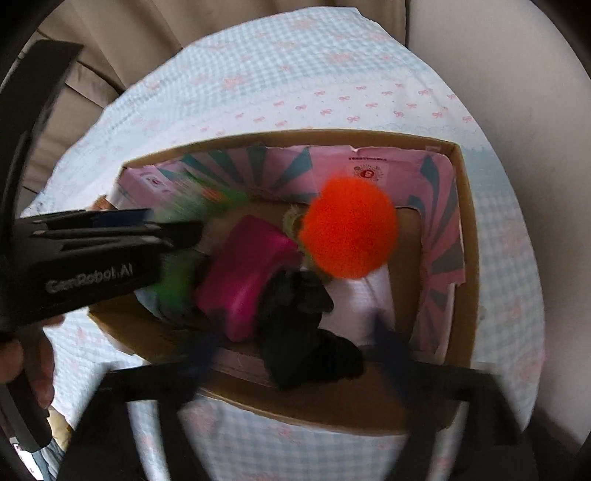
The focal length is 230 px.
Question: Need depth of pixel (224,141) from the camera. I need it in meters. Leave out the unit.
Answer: 0.151

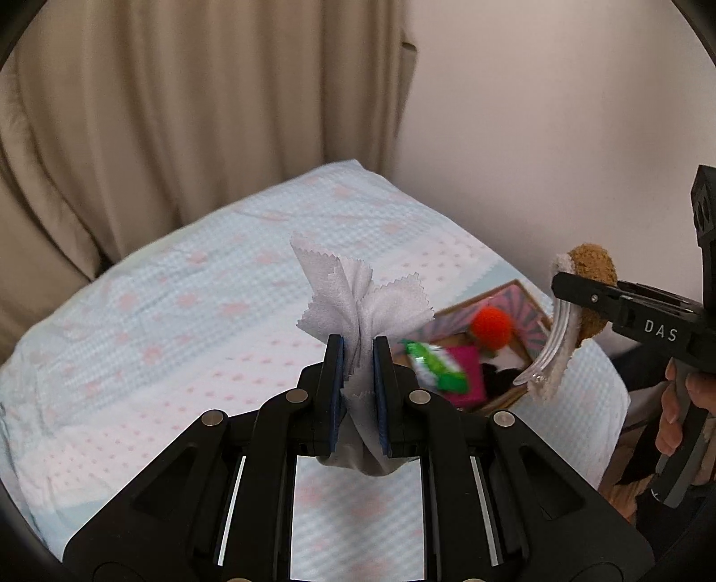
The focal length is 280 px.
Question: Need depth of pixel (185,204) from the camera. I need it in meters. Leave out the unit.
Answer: 0.662

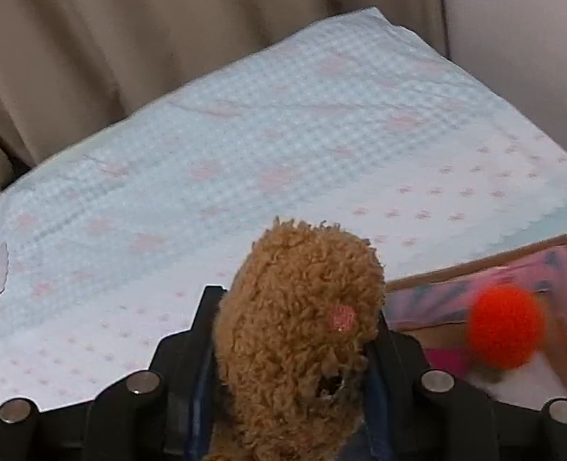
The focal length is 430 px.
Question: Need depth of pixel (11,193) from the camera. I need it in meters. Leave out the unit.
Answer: 0.721

